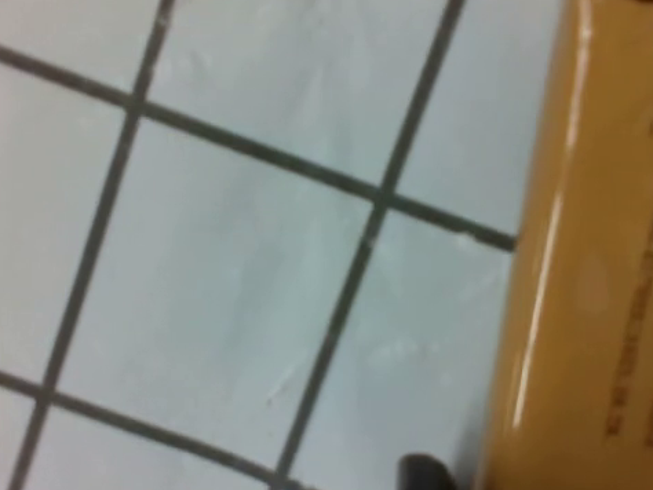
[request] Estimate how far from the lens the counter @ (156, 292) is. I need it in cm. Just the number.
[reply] 13.4
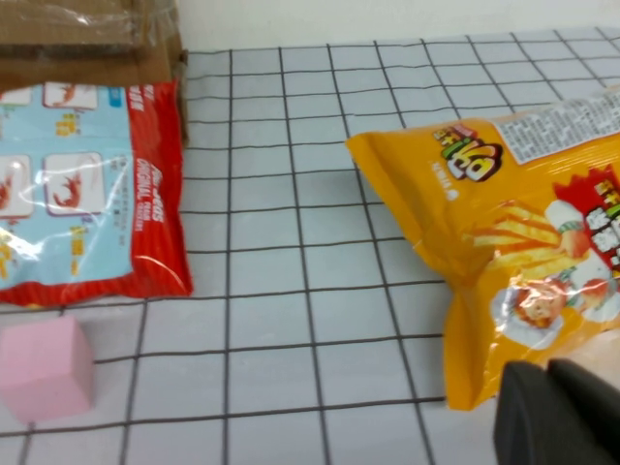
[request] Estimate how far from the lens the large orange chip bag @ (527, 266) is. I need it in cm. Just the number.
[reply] 29.2
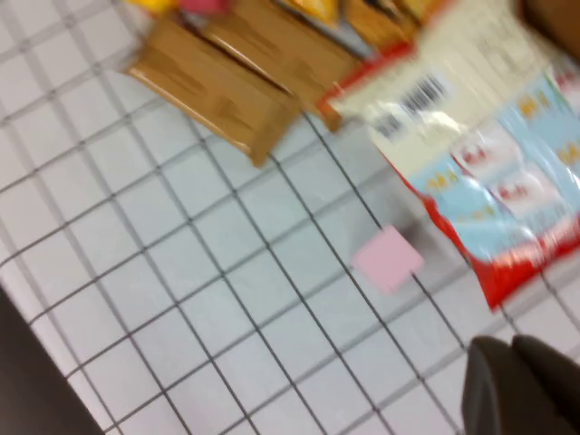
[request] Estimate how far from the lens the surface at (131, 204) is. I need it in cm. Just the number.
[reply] 41.7
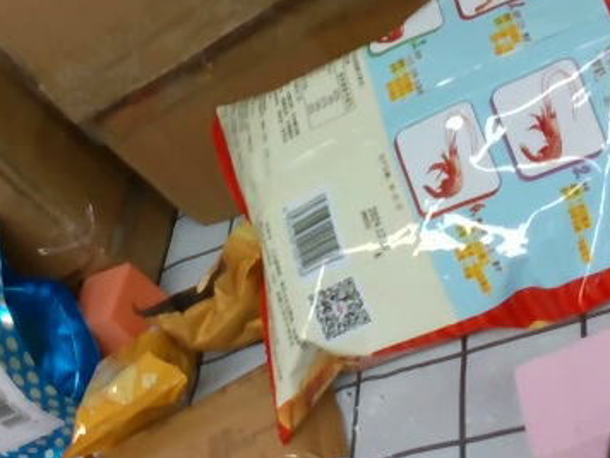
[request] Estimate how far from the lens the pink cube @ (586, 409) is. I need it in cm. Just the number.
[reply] 31.9
